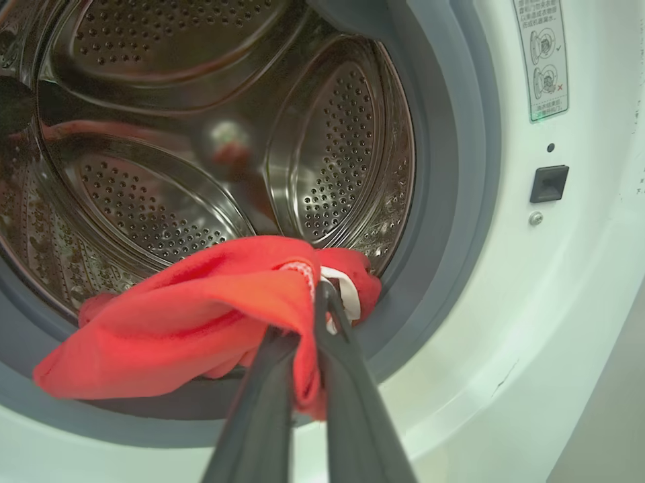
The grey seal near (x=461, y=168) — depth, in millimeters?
178 millimeters
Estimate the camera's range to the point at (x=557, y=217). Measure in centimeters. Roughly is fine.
21 centimeters
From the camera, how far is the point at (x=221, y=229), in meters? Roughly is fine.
0.53 meters
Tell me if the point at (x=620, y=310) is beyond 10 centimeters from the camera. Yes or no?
yes
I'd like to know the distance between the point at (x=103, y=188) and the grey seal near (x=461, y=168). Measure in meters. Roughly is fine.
0.50 meters
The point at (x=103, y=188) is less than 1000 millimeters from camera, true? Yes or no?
yes
